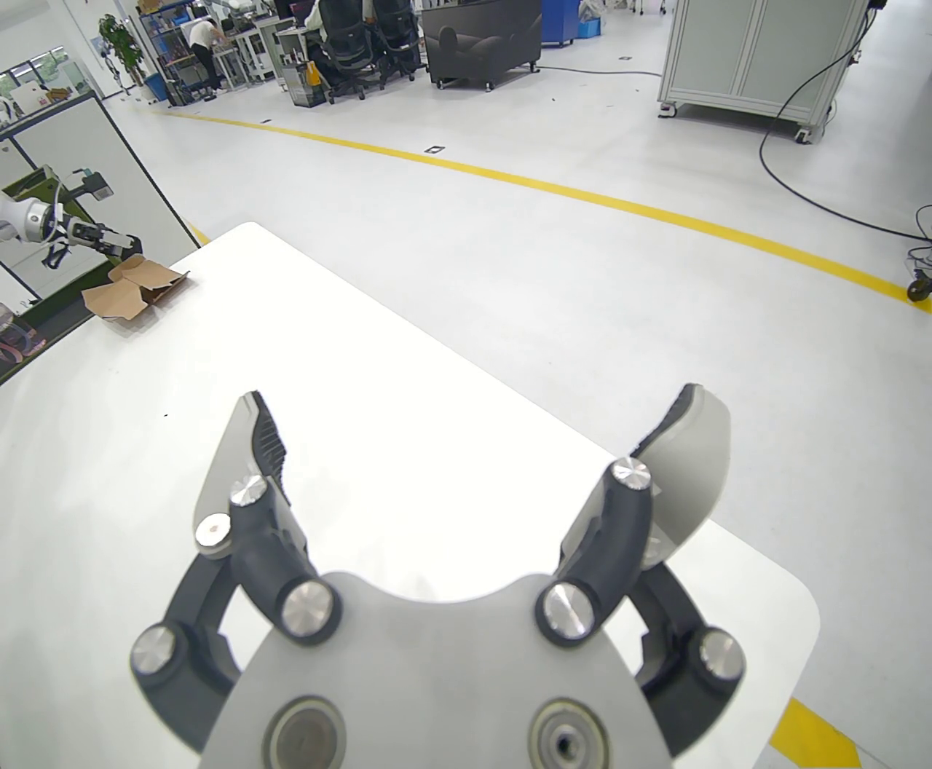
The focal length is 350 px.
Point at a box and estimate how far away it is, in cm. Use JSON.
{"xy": [140, 281], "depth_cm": 58.0}
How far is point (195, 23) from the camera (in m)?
3.346
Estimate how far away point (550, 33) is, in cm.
357.3
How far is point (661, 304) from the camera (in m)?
1.239
